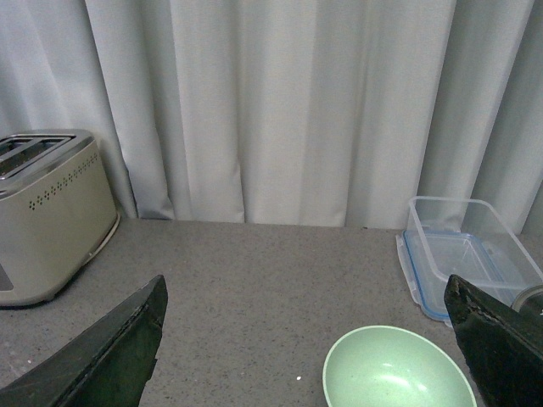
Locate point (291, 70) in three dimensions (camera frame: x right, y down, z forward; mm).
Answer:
(29, -205, 501)

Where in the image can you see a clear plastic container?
(462,255)

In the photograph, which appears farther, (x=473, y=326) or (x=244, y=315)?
(x=244, y=315)

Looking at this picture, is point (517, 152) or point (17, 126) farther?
point (17, 126)

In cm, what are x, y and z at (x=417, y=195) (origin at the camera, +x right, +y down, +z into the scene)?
(26.8, -2.4, 62.2)

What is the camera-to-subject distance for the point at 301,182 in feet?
1.941

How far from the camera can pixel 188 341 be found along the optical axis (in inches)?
16.47

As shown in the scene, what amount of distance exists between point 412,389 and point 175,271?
1.185 feet

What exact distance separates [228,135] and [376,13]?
0.280 meters

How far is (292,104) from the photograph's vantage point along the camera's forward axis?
0.526 meters

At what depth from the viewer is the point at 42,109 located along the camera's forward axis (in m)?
0.576

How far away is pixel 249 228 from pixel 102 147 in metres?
0.299

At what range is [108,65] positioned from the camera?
49.6 cm

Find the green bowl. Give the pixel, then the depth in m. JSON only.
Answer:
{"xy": [399, 373], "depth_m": 0.364}

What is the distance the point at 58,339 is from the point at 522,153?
2.402ft

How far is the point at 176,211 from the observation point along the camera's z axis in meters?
0.659

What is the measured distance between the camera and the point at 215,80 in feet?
1.662

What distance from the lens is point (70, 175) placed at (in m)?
0.504

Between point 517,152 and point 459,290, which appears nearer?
point 459,290
